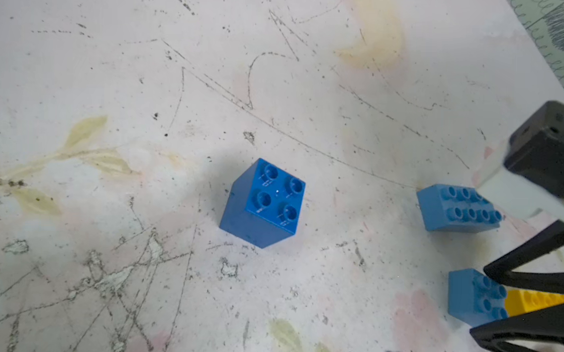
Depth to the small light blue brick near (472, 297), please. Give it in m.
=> 0.265 metres
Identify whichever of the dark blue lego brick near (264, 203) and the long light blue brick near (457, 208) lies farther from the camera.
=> the long light blue brick
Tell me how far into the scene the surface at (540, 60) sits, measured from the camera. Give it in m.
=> 0.542 metres
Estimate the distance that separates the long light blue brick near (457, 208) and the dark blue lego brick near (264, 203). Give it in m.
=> 0.181 metres
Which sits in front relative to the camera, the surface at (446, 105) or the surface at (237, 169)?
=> the surface at (237, 169)
